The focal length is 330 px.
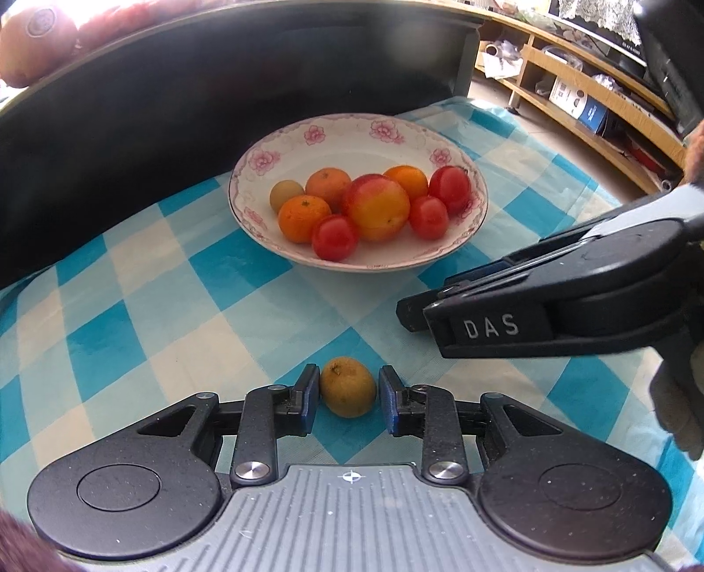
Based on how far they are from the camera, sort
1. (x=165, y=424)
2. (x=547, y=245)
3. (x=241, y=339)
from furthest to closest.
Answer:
(x=241, y=339) → (x=547, y=245) → (x=165, y=424)

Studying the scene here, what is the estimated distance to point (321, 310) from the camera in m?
0.192

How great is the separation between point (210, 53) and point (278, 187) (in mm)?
128

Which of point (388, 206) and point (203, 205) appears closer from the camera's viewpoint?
point (388, 206)

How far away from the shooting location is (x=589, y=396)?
16.2cm

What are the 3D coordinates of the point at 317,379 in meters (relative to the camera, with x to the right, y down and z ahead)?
(-0.014, 0.034, 0.133)

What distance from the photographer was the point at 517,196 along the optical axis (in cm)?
25.7

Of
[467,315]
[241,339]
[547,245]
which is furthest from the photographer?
[241,339]

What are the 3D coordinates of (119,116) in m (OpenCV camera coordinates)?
(-0.177, -0.138, 0.177)

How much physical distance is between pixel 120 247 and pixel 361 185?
191 millimetres

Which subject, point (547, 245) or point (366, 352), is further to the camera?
point (366, 352)

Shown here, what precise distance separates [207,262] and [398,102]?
266mm

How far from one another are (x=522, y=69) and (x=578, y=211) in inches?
42.09

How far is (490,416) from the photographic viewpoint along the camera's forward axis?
0.084 metres

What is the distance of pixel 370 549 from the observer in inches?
1.61

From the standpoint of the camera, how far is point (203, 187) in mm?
251

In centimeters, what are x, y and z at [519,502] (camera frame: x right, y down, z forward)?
(3.3, 4.0, 4.9)

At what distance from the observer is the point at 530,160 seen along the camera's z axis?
0.283 meters

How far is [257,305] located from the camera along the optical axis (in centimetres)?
19.2

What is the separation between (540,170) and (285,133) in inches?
9.80

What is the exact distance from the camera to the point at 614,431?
0.147 metres

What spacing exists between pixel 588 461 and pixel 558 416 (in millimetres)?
127

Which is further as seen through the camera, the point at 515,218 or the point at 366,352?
the point at 515,218
